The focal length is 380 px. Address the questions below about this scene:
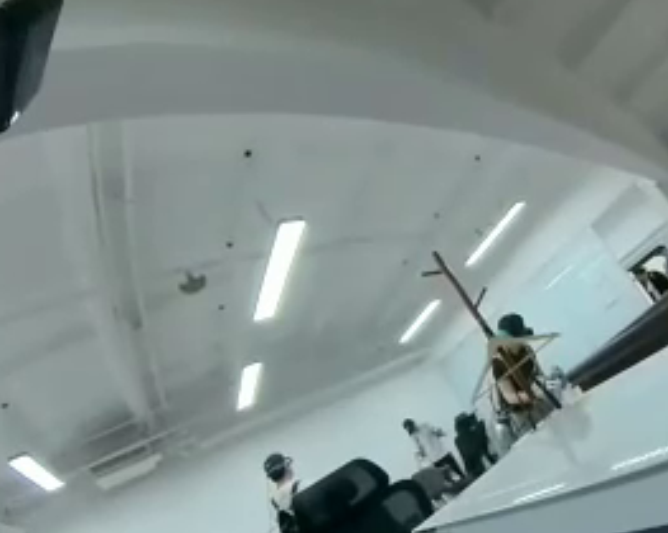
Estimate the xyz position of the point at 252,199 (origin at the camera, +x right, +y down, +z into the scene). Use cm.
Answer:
(-68.8, -57.2, 345.1)

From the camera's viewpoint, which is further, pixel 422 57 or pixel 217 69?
pixel 422 57

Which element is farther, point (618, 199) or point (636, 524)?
point (618, 199)

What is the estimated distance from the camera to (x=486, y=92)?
166.2cm

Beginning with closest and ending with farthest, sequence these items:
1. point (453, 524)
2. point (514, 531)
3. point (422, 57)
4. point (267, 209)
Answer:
point (514, 531)
point (453, 524)
point (422, 57)
point (267, 209)

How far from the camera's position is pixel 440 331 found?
5469 millimetres

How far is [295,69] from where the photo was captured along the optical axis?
1.255 meters

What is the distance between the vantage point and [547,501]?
138mm

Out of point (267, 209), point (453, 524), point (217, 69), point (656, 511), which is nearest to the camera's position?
point (656, 511)

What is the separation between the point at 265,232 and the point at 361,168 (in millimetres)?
1048

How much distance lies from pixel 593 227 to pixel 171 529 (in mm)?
6298

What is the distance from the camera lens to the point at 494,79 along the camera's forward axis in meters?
1.825

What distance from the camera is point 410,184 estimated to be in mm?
4009

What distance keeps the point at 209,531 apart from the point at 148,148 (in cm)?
390.8

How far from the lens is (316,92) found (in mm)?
1338

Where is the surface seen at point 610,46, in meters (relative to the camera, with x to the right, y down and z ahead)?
(2.290, -2.177, 2.857)

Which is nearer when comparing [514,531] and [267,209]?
[514,531]

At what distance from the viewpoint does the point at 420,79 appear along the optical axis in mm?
1477

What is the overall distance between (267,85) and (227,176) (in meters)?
2.068

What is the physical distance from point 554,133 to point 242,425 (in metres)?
4.808

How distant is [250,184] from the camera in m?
3.342

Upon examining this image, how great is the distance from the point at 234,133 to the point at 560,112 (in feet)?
7.296

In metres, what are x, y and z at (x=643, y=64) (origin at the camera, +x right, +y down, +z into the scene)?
(2.819, -2.233, 2.994)
